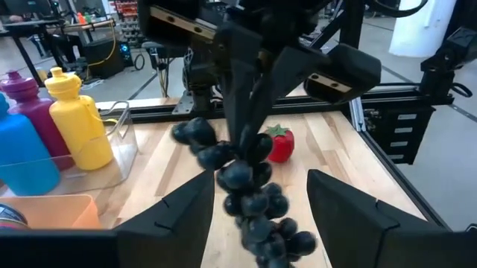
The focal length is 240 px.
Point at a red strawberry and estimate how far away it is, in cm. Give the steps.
Position in the image: (280, 134)
Edge pixels: (278, 124), (282, 161)
Apparent size = sqrt((282 - 278)^2 + (161 - 124)^2) = 37 px
Real size ≈ 7.0 cm
Depth = focal length * real size / apparent size = 240 * 7.0 / 37 = 45.4 cm
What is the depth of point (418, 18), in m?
3.483
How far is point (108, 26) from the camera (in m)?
4.267
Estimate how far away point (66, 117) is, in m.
0.421
